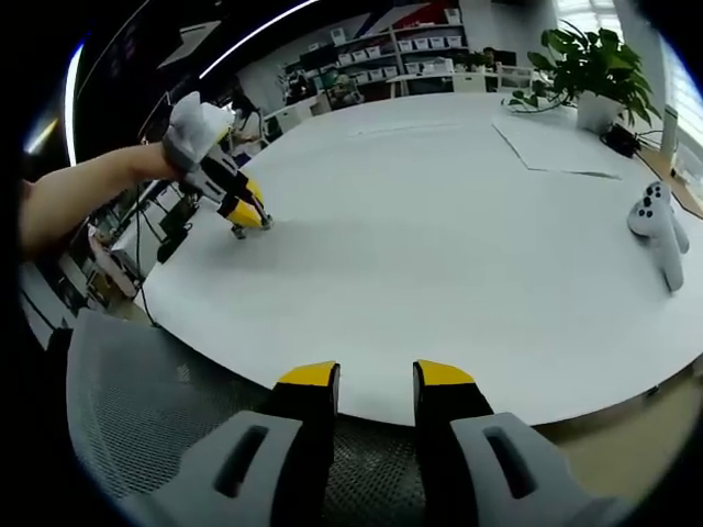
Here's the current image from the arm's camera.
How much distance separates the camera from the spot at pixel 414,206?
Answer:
Roughly 26.6 centimetres.
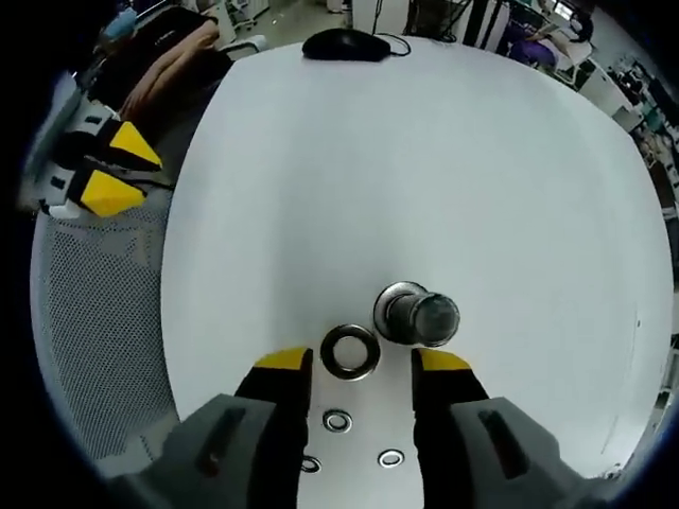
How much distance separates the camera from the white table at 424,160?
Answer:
Roughly 15.7 centimetres.
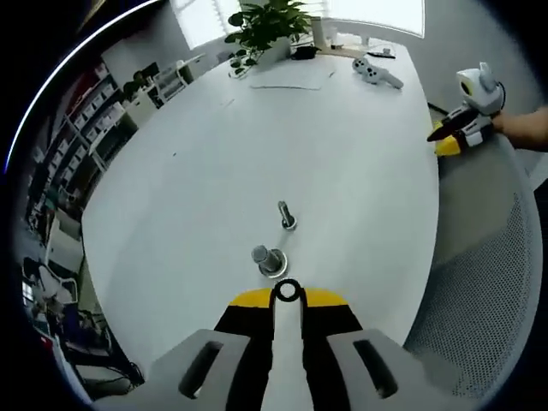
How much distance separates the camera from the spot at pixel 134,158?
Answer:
Roughly 49.1 centimetres.
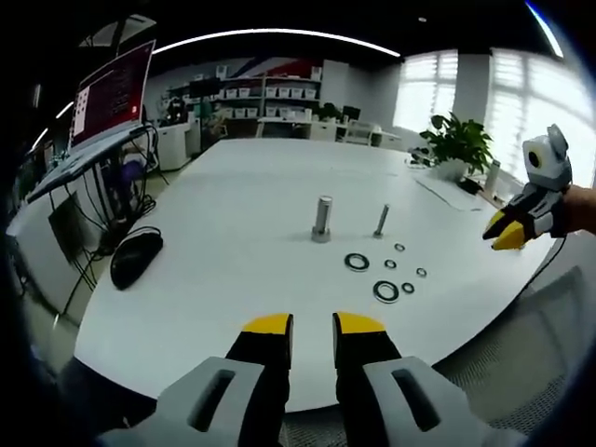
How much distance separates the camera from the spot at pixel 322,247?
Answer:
Roughly 29.2 centimetres.
